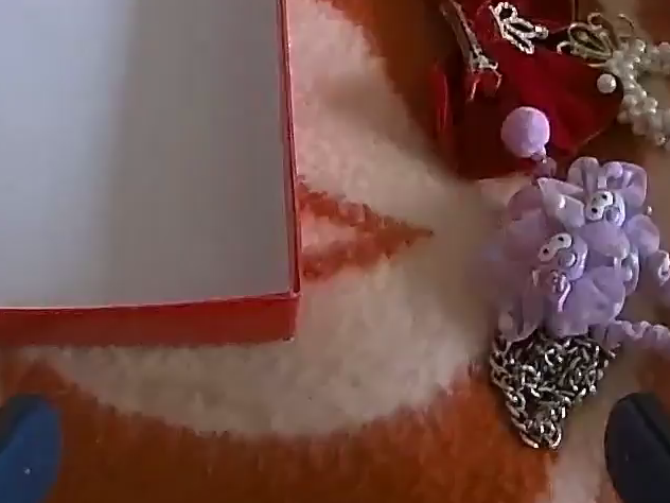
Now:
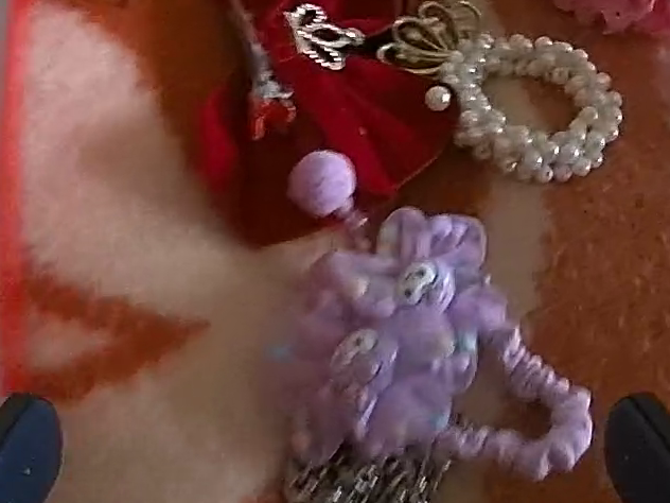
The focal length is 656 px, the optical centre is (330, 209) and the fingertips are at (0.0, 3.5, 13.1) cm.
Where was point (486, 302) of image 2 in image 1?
[646, 231]
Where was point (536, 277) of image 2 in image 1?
out of view
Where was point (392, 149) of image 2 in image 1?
[572, 117]
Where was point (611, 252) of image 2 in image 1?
out of view
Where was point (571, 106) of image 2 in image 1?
out of view
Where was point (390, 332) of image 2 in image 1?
[582, 237]
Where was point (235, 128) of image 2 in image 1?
[451, 91]
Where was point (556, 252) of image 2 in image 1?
out of view
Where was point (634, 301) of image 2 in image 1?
out of view
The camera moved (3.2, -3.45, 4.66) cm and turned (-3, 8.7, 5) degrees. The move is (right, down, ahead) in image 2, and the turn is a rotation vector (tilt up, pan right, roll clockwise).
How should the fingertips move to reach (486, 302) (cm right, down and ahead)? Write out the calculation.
In image 1: (646, 231)
Lens distortion: large, but it has little effect on this depth
Corrected for the turn = (646, 231) rotated by (3, -8.7, -5) degrees = (530, 174)
Parallax in y = 174 - 302 = -128 px
Pixels from centre = 174 - 209 = -35 px
Depth = (focal length * move down - pixels from centre * move ahead) / parallax = (656 * (-3.45) - (-35) * 4.66) / (-128) = (-2263.2 - (-163.1)) / (-128) = -2100.1 / (-128) = 16.4 cm
Right of the camera = (x - centre x) * depth / focal length = (486 - 330) * 16.4 / 656 = 3.9 cm
Down from the camera = (y - centre y) * depth / focal length = (302 - 209) * 16.4 / 656 = 2.3 cm
From the fingertips = (right, down, depth) - fingertips = (3.9, 2.3, 16.4) - (0.0, 3.5, 13.1) = (3.9, -1.2, 3.3) cm
Between the fingers? no
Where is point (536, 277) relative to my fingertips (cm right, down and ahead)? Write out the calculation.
In image 1: out of view, so can't triangulate
Depth by eye ≈ 17.5 cm
Right of the camera ≈ 5.7 cm
Down from the camera ≈ 1.9 cm
From the fingertips = (right, down, depth) - fingertips = (5.7, 1.9, 17.5) - (0.0, 3.5, 13.1) = (5.7, -1.6, 4.4) cm
Between the fingers? no
